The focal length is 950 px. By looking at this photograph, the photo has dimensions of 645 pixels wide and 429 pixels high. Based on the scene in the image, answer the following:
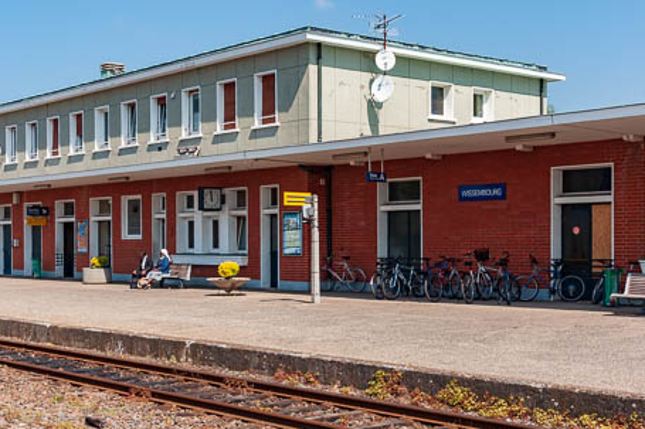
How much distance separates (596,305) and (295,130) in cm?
929

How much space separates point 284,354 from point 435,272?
31.2 feet

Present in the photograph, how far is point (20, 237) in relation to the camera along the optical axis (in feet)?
117

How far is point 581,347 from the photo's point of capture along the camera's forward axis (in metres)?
11.5

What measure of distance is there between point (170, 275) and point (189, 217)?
243 cm

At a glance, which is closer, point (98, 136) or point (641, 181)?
point (641, 181)

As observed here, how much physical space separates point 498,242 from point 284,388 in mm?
10469

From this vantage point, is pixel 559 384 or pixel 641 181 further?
pixel 641 181

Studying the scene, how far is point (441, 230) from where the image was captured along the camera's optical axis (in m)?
20.8

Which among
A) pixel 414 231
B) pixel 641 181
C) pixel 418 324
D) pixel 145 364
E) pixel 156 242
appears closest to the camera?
pixel 145 364

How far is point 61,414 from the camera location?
9215 mm

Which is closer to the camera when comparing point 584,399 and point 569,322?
point 584,399

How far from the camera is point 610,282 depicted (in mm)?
17088

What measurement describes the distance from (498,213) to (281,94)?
24.0 ft

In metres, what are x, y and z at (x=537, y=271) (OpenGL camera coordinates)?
(4.31, -1.13, -18.94)

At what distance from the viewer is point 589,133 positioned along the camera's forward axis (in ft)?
55.7

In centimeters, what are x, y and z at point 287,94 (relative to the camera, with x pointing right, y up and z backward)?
(-90, 307, -2412)

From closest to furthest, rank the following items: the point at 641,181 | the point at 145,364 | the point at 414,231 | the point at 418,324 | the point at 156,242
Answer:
the point at 145,364
the point at 418,324
the point at 641,181
the point at 414,231
the point at 156,242

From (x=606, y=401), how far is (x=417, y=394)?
2081mm

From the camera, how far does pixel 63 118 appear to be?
33077mm

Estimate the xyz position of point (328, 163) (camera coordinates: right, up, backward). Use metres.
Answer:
(0.14, 1.25, -23.10)

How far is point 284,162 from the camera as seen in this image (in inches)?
908

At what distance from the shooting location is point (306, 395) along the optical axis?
9731mm
